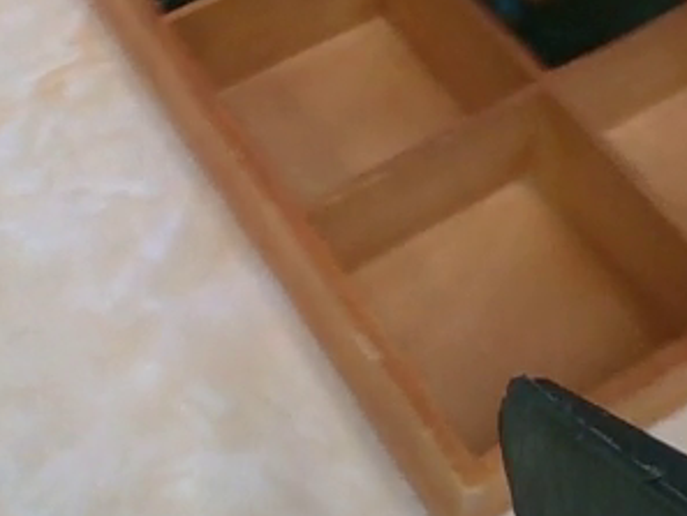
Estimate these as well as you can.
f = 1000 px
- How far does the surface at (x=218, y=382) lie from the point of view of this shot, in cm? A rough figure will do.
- Roughly 30 cm.
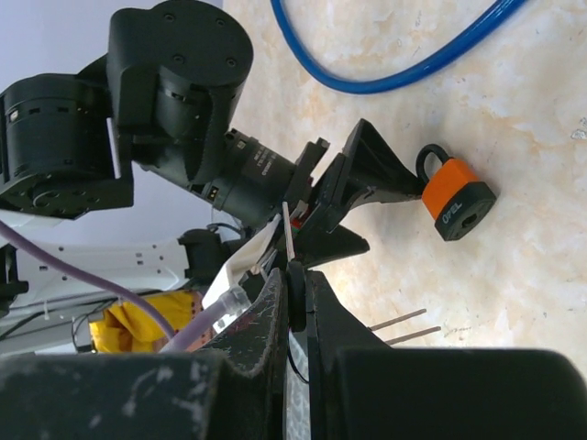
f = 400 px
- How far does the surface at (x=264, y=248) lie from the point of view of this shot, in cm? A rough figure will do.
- Roughly 25 cm.
